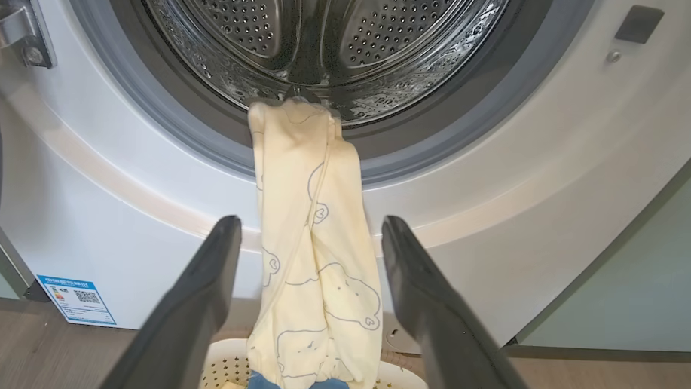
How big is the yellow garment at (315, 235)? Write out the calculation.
True span ≈ 28.1 cm
Edges: (314, 381), (316, 104)
Span in pixels = √((316 − 314)² + (381 − 104)²) = 277 px
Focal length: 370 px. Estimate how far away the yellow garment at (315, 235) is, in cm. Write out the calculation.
Depth = focal length × true span ÷ span in pixels = 370 × 28.1 ÷ 277 = 37.5 cm
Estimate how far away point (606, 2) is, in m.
0.214
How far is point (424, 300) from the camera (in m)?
0.075
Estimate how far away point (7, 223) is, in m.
0.353
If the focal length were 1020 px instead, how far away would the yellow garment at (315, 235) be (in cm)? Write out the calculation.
Depth = focal length × true span ÷ span in pixels = 1020 × 28.1 ÷ 277 = 103.5 cm
